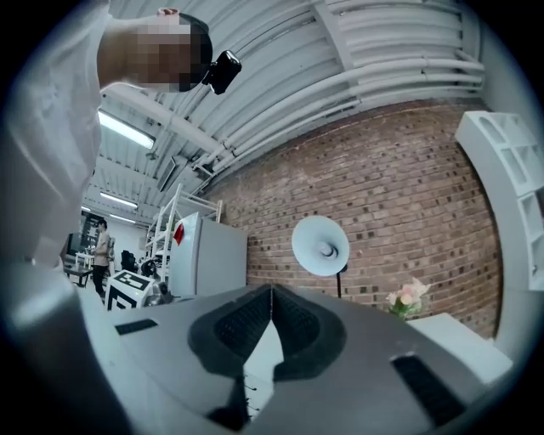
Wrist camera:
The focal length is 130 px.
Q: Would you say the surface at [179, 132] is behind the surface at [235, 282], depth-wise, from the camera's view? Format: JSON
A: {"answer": true}
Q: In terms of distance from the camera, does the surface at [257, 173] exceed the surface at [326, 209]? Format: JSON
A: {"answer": true}
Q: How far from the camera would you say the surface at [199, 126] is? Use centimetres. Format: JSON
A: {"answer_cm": 147}
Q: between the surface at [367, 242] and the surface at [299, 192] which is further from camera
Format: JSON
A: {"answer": "surface at [299, 192]"}
